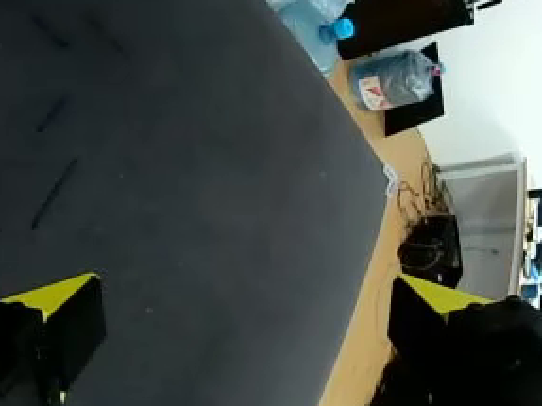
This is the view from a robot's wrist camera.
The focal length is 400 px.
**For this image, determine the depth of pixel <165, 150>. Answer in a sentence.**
In camera coordinates, pixel <165, 150> has a depth of 306 mm.

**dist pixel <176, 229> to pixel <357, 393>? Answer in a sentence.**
A string stretched from pixel <176, 229> to pixel <357, 393> would measure 1705 mm.

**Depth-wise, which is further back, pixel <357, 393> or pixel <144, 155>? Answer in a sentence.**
As for pixel <357, 393> and pixel <144, 155>, the farther away is pixel <357, 393>.

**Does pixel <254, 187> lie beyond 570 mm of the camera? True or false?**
False.

